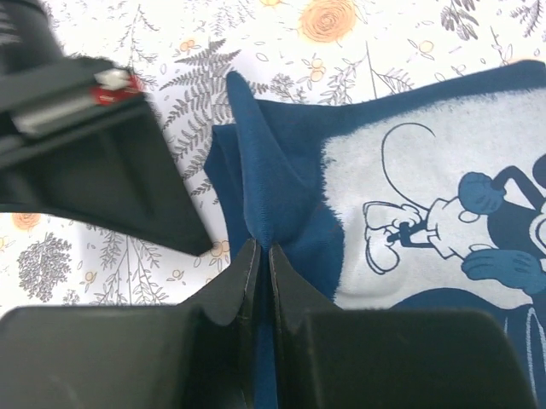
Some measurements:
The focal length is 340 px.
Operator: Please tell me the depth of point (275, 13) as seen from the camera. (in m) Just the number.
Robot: 0.272
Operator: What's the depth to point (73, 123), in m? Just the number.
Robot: 0.136
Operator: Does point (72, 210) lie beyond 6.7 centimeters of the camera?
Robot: yes
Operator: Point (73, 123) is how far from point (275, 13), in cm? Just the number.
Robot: 20.4
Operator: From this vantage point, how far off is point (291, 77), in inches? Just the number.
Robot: 10.1
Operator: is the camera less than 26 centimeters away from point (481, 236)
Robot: yes
